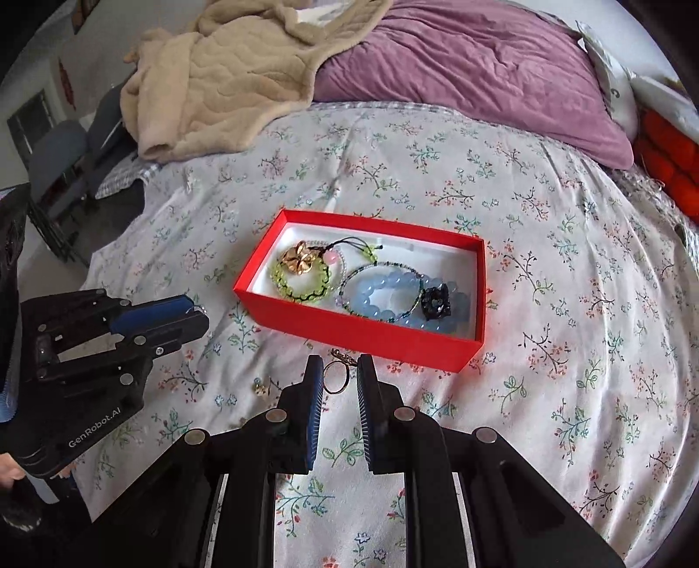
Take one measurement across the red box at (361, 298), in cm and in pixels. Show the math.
Real span: about 10.8 cm
Edge pixels: (351, 349), (378, 219)
Span in pixels = sqrt((378 - 351)^2 + (349 - 219)^2) = 133 px
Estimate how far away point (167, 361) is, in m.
0.217
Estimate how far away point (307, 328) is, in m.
0.204
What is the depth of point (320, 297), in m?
0.199
